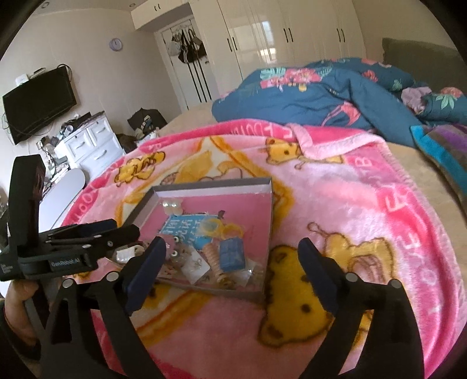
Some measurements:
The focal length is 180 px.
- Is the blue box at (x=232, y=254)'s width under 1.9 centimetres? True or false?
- false
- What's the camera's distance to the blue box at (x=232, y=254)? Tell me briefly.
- Looking through the camera, the blue box at (x=232, y=254) is about 22.0 centimetres away.
